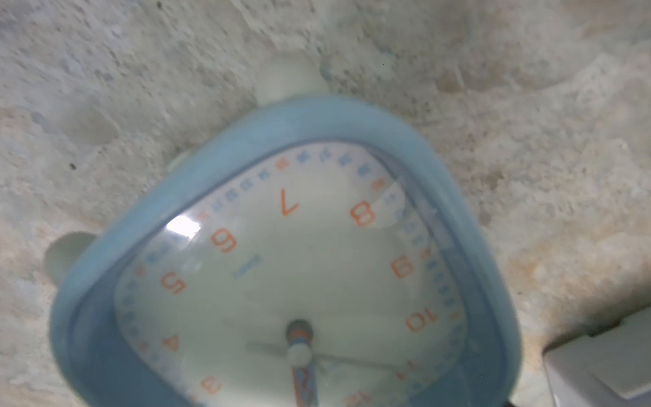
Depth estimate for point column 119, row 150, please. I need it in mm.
81 mm.
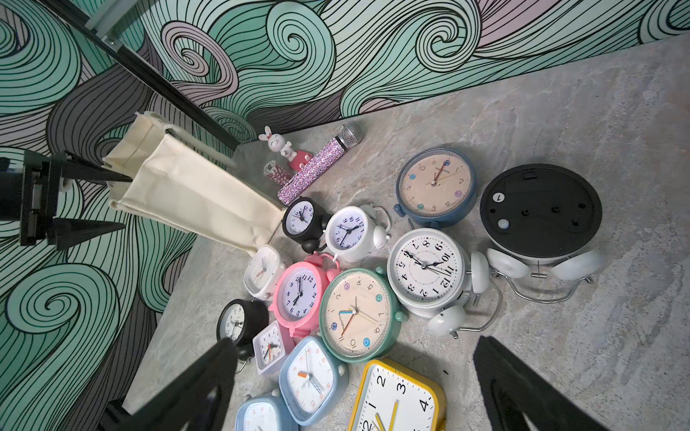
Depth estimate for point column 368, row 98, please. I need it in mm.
588 mm.
